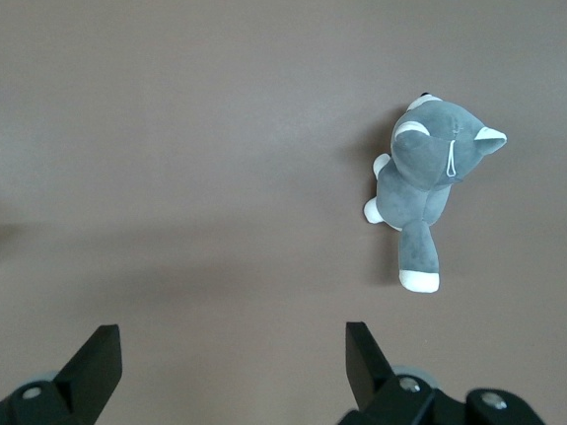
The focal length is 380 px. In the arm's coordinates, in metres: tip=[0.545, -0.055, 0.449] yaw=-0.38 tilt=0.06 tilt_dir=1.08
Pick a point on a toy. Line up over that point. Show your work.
Toy: at (439, 143)
Where the gripper would land: (247, 211)
Offset right in the picture ≈ 0.240 m
Offset up in the picture ≈ 0.097 m
Picture right, in the arm's axes = (cos(yaw), sin(yaw)) = (cos(-0.38), sin(-0.38)) = (0.929, -0.371)
Picture up, in the arm's axes = (-sin(yaw), cos(yaw)) = (0.371, 0.929)
Move = offset right × picture right + offset up × picture up = 0.240 × (0.929, -0.371) + 0.097 × (0.371, 0.929) = (0.259, 0.001) m
Target = tip + move = (0.545, -0.055) + (0.259, 0.001) = (0.804, -0.054) m
Distance to move = √(0.259² + 0.001²) = 0.259 m
Lined up before the move (within 0.02 m)? 0.259 ≥ 0.02, so no
